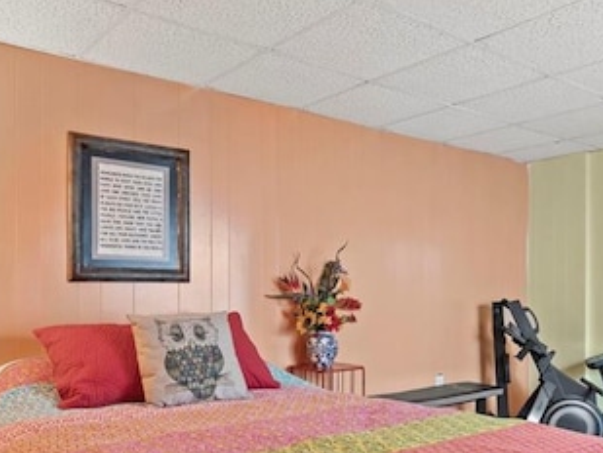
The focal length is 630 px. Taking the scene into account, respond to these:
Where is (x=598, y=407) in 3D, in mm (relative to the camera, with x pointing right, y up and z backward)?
(2217, -1351, -4512)

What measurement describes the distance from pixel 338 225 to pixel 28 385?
2275mm

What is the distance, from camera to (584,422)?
4131 mm

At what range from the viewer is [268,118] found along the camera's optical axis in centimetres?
395

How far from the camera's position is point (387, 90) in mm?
3695

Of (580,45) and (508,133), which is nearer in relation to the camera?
(580,45)

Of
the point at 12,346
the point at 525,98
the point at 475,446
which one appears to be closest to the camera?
the point at 475,446

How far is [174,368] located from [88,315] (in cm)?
77

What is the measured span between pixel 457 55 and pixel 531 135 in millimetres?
1757

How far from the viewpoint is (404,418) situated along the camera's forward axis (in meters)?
2.24

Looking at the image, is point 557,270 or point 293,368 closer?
point 293,368

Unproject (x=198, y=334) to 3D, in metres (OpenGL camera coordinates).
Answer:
(-0.45, -0.48, -2.73)

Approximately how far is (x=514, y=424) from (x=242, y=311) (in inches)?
74.2

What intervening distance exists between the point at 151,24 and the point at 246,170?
3.82ft

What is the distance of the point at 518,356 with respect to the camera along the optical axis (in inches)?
184

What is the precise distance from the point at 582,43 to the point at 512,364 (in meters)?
3.01

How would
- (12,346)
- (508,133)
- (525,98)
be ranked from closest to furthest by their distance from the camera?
(12,346) < (525,98) < (508,133)

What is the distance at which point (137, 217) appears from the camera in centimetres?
331

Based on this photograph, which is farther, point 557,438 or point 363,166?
point 363,166

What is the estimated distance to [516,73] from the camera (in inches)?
133

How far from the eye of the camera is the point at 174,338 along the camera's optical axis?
267cm

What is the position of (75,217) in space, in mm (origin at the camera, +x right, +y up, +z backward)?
(-1108, 34, -3121)

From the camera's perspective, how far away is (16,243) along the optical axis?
9.71 ft
